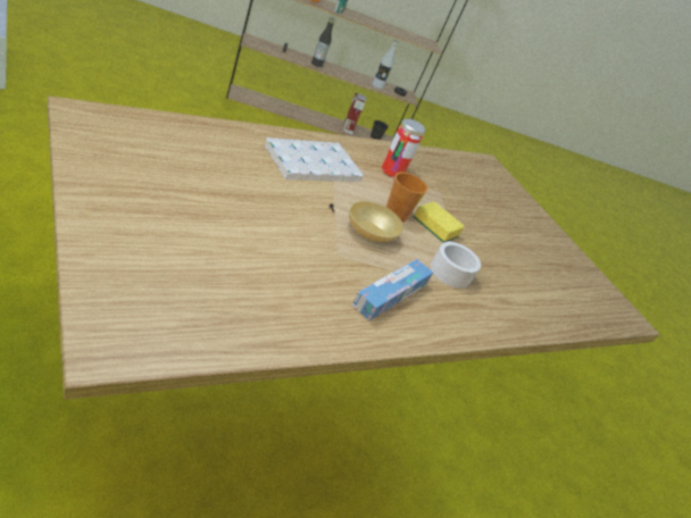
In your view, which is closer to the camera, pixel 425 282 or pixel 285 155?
pixel 425 282

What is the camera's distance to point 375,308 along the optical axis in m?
1.027

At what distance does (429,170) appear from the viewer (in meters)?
1.605

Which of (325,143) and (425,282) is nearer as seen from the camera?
(425,282)

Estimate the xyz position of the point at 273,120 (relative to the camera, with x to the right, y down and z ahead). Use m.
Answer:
(-0.351, -0.672, 2.838)

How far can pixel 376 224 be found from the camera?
1.292m

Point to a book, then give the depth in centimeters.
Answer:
(313, 160), 137.9 centimeters

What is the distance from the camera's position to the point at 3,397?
133.8 cm

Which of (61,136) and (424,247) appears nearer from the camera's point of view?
(61,136)

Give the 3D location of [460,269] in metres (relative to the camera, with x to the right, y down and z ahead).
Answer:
(0.236, 0.022, 1.192)

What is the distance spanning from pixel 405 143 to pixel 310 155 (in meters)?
0.235

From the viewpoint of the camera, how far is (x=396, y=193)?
1.296m

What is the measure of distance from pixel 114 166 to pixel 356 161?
0.604 m

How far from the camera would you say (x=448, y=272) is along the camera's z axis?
1204 mm

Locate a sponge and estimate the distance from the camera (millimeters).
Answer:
(438, 222), 1336 millimeters

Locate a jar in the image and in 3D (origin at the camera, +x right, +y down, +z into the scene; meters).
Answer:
(402, 148), at (0.142, -0.274, 1.439)

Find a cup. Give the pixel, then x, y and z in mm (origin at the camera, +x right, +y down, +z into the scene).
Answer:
(404, 197), at (129, -137, 1287)

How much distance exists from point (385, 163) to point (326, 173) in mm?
199

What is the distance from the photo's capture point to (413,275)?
113.7 centimetres

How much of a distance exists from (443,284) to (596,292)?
0.452m

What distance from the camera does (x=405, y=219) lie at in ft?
4.398
